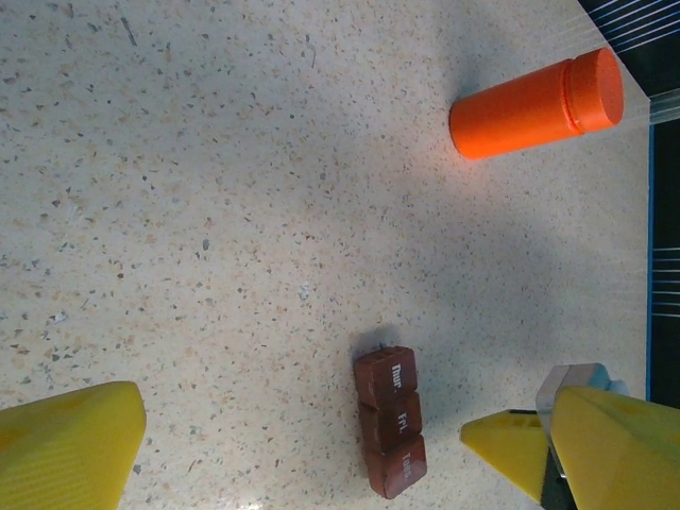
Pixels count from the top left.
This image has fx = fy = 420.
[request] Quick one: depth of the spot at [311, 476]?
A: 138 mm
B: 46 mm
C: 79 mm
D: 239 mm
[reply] D
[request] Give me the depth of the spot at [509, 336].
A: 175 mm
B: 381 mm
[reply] B
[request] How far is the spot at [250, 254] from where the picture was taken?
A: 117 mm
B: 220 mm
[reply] B
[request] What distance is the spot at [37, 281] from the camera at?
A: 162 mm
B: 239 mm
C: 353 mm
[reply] A
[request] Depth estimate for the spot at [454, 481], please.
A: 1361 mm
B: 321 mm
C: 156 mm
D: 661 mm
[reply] B
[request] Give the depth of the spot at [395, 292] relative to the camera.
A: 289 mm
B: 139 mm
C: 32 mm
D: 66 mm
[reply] A
